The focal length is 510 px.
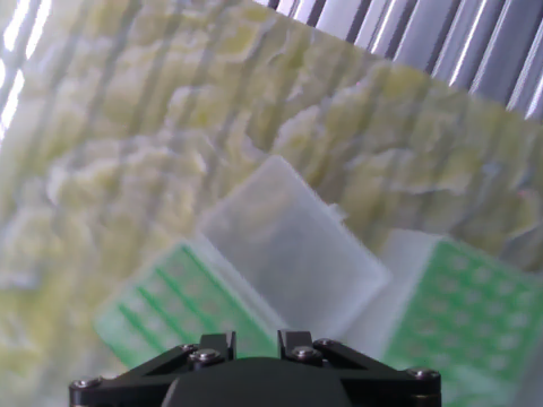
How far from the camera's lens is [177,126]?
47.5cm

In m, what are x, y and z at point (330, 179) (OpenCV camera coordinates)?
(0.056, -0.023, 0.482)

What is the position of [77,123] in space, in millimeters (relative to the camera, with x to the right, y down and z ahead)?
(-180, -74, 472)

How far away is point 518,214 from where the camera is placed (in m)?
0.49

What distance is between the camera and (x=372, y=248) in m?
0.48

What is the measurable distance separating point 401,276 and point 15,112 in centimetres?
37.1

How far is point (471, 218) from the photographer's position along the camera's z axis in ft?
1.60

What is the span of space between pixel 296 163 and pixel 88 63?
21.3cm

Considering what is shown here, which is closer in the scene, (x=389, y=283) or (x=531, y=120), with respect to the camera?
(x=389, y=283)

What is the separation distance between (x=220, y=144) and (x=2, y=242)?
221 millimetres

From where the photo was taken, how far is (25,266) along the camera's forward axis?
18.71 inches

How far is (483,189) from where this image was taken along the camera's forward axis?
0.49 m

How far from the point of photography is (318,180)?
0.48 metres

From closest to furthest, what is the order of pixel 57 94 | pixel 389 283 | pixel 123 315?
pixel 123 315 → pixel 389 283 → pixel 57 94

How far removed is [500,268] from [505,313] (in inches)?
1.21

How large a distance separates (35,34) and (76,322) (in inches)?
10.60

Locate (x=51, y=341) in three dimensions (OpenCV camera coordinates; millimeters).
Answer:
(-206, 129, 478)

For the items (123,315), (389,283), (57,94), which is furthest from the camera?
(57,94)

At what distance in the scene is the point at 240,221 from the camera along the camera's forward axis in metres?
0.48

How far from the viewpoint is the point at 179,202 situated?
47.7 cm

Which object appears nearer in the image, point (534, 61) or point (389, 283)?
point (389, 283)

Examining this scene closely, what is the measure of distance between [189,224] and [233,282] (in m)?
0.14

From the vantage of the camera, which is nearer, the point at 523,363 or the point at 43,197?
the point at 523,363
